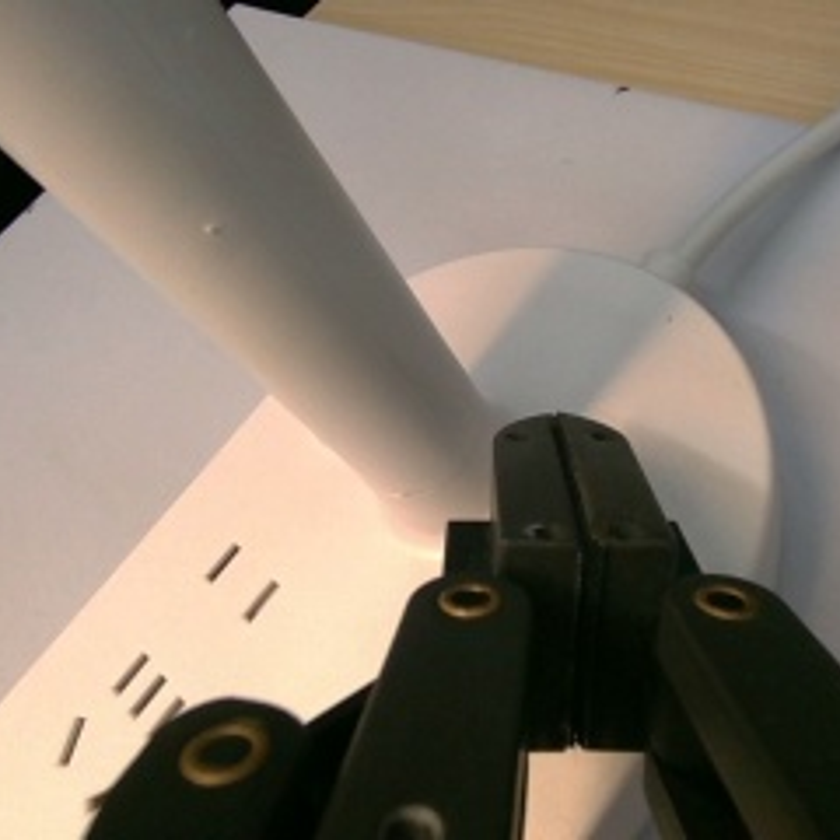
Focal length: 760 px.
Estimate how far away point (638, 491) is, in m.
0.081
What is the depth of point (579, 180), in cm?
19.8
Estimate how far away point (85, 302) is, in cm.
25.6
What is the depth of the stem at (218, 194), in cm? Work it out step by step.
Real span ≈ 2.1 cm
Edges: (144, 274), (293, 116)
Span in the image = √((293 − 144)² + (274 − 116)²) = 217 px
Distance = focal length × real span / span in the image = 760 × 2.1 / 217 = 7.4 cm
